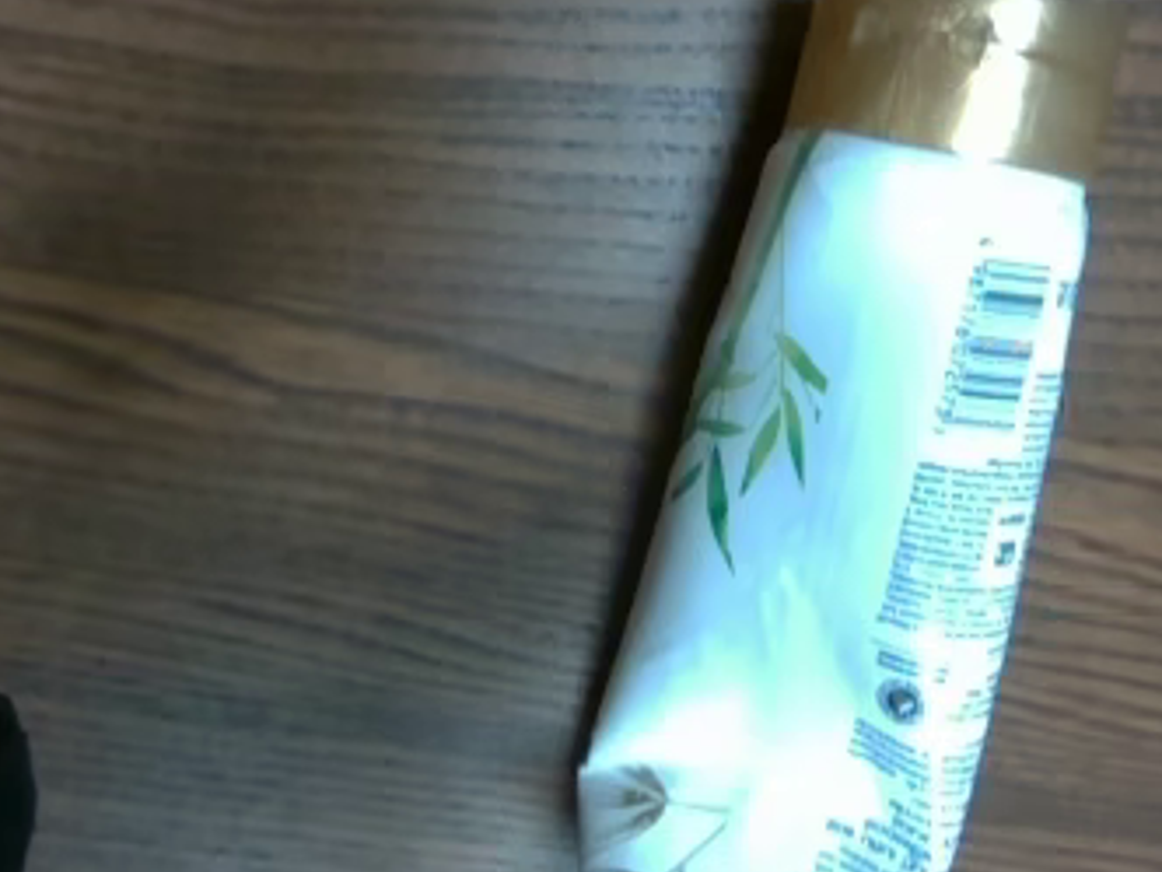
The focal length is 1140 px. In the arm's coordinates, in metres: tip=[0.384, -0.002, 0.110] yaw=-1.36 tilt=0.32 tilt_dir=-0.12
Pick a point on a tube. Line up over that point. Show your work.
Tube: at (785, 758)
Spot straight below the gripper: (543, 440)
Gap right in the image ≈ 0.039 m
Gap up in the image ≈ -0.048 m
Image right, in the arm's axes = (cos(yaw), sin(yaw)) = (cos(-1.36), sin(-1.36)) = (0.209, -0.978)
Image up, in the arm's axes = (-sin(yaw), cos(yaw)) = (0.978, 0.209)
Move = gap right × image right + gap up × image up = 0.039 × (0.209, -0.978) + (-0.048) × (0.978, 0.209) = (-0.039, -0.048) m
Target = tip + move = (0.384, -0.002) + (-0.039, -0.048) = (0.345, -0.050) m
Distance to move = √((-0.039)² + (-0.048)²) = 0.062 m
Already lined up (within 0.02 m)? 0.062 ≥ 0.02, so no
